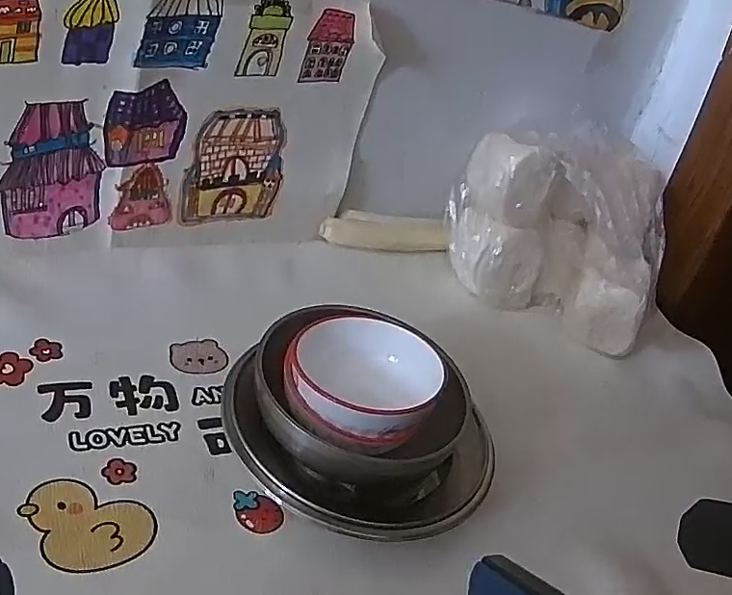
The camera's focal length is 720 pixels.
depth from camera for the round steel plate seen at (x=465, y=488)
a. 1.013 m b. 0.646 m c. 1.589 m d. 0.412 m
d
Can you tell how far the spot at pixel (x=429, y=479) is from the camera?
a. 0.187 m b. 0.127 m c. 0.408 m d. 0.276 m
c
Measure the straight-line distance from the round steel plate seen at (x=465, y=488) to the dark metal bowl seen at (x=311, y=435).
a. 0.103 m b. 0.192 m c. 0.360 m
a
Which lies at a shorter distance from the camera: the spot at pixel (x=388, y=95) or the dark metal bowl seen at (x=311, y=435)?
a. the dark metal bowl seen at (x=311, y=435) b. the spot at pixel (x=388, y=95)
a
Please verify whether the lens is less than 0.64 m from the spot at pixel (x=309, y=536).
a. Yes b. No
a
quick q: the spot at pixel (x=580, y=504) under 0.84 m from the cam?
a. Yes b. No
a
